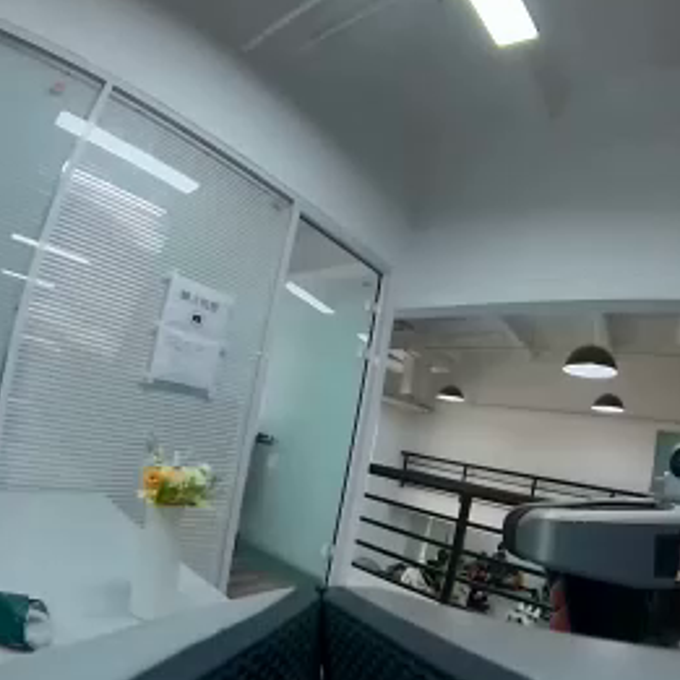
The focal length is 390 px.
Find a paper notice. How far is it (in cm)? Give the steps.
Pixel: (186, 340)
Edge pixels: (179, 387), (203, 286)
Size in pixels = √((203 − 179)² + (387 − 286)²) = 104 px
Physical size ≈ 48.6 cm
Depth = focal length × physical size / size in pixels = 390 × 48.6 / 104 = 182.2 cm
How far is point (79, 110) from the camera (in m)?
1.230
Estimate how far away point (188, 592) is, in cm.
83.8
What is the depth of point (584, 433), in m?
3.783
